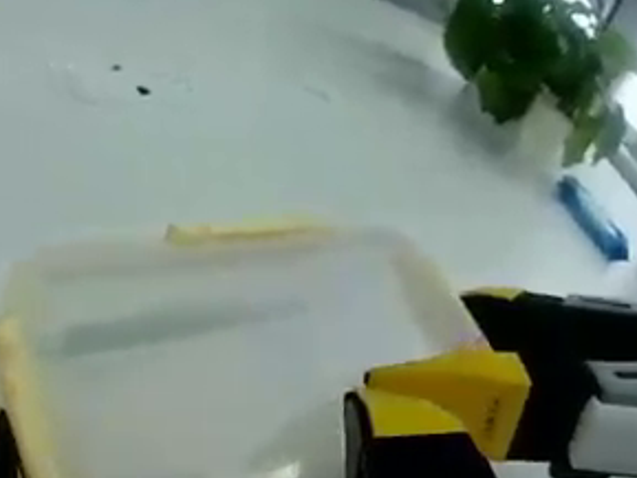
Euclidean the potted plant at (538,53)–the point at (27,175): 24.5 inches
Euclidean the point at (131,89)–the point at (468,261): 12.1 inches
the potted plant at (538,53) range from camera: 22.1 inches
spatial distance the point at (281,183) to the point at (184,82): 4.8 inches
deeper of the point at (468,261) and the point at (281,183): The point at (468,261)
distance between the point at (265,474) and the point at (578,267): 21.3 inches
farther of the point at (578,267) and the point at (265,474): The point at (578,267)
